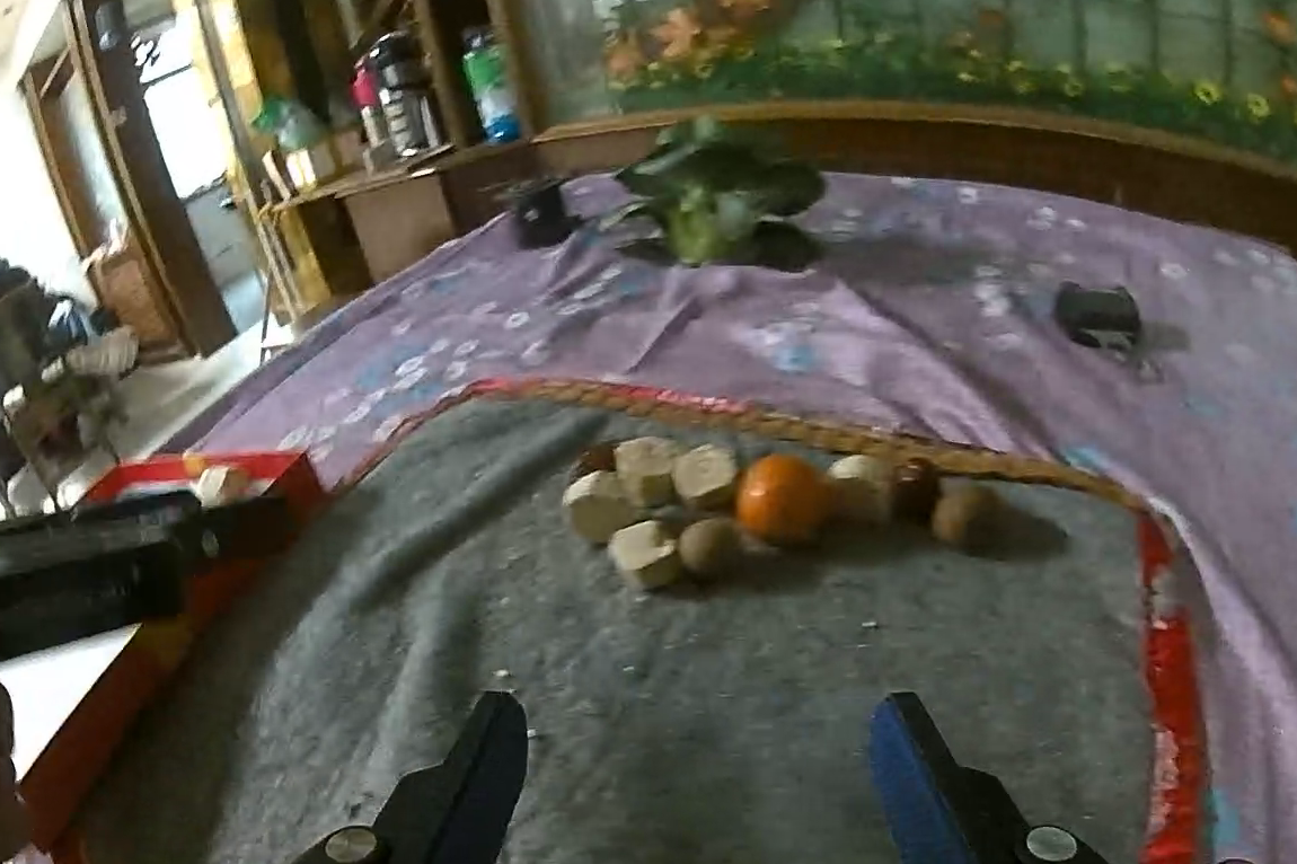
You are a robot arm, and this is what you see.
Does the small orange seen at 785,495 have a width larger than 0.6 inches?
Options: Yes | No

Yes

